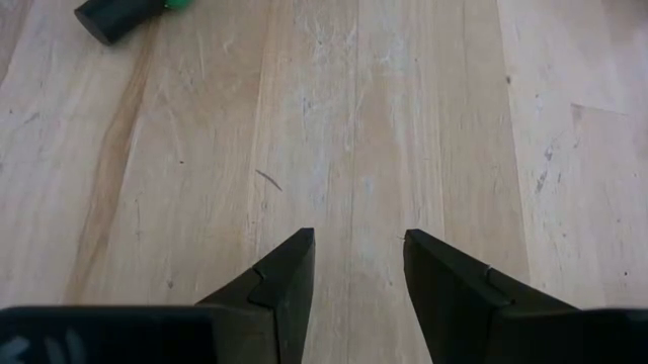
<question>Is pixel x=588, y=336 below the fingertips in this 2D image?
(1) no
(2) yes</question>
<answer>2</answer>
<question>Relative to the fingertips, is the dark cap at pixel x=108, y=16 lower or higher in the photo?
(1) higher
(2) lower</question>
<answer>1</answer>
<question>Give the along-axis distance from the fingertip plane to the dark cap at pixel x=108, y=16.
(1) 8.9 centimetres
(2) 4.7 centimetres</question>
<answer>2</answer>
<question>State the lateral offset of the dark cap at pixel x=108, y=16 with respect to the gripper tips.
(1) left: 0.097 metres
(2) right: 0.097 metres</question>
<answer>1</answer>
